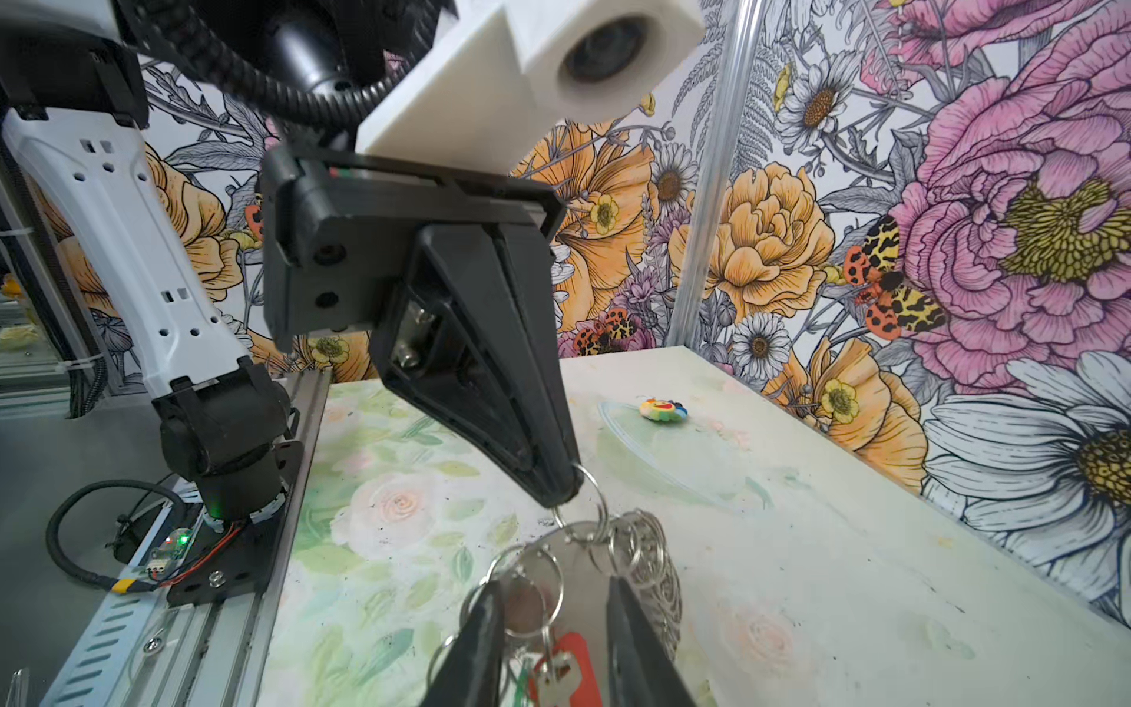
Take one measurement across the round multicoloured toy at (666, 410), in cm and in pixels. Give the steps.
True size: about 7.3 cm
Opposite edges: (639, 408), (687, 413)
Size in pixels = sqrt((687 - 639)^2 + (413 - 408)^2) = 48 px
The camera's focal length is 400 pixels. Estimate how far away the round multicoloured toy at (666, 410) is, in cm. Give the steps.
Depth = focal length * true size / size in pixels = 400 * 7.3 / 48 = 60.8 cm
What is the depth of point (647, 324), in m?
0.900
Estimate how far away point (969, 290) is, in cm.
46.7
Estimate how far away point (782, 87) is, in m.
0.655
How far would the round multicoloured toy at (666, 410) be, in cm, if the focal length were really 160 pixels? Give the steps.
Depth = focal length * true size / size in pixels = 160 * 7.3 / 48 = 24.3 cm
